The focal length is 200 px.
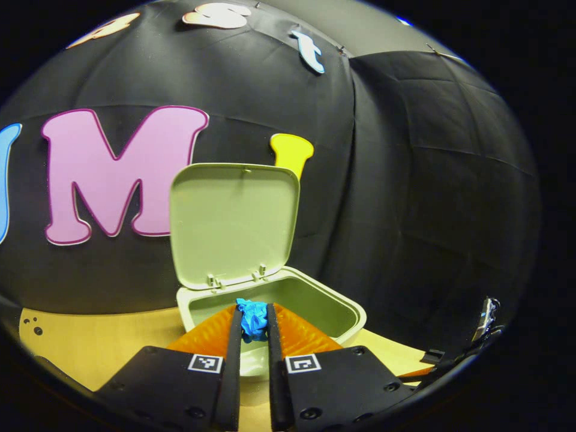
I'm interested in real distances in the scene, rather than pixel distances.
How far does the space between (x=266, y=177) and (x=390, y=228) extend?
60.2 cm

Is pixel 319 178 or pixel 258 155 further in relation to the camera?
pixel 319 178

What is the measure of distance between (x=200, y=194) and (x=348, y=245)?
713 millimetres

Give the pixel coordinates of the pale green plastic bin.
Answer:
(334, 312)

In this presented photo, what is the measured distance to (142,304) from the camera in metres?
0.347

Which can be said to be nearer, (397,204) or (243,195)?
(243,195)

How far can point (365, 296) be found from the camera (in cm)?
75.7

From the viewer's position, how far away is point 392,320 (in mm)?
653

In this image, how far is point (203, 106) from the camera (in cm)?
31.1

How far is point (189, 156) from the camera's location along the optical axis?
331 mm

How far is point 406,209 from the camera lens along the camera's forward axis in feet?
2.062

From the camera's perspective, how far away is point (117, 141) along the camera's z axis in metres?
0.223

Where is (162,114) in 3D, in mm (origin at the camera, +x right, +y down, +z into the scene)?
(-225, -225, 264)

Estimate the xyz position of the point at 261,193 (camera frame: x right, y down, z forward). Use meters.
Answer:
(-0.039, -0.038, 0.283)

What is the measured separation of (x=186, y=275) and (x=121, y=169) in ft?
0.821

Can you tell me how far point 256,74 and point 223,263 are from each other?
495 millimetres

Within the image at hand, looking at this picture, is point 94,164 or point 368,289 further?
point 368,289

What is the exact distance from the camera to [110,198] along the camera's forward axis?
24.4 cm
